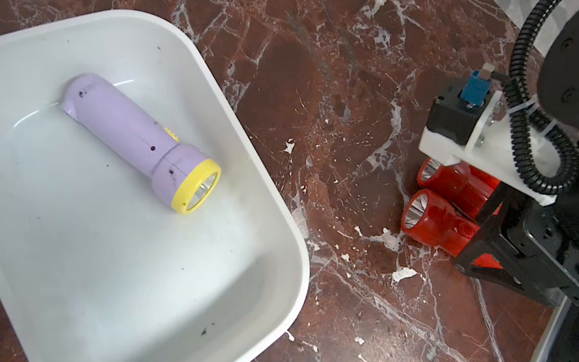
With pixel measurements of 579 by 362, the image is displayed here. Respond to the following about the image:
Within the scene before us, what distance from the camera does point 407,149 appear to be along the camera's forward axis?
383mm

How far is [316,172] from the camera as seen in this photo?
345 millimetres

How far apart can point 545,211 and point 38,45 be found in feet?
1.141

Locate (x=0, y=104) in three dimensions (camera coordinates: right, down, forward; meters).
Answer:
(-0.203, -0.050, 0.265)

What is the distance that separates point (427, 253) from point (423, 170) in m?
0.082

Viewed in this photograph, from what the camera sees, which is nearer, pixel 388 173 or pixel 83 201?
pixel 83 201

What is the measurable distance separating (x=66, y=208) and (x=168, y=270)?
86mm

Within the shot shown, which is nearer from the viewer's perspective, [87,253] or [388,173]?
[87,253]

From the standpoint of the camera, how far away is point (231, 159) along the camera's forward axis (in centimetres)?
28.9

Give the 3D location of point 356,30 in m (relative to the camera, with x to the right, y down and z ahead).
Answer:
(0.080, -0.164, 0.419)

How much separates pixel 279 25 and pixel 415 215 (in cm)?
23.5

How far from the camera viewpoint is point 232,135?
26.9cm

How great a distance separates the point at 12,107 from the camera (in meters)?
0.275

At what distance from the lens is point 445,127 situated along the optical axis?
235mm

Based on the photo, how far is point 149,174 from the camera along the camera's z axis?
10.72 inches

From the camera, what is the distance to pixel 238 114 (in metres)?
0.343

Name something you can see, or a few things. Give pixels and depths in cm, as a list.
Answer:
- white tub [79, 260]: 26.7 cm
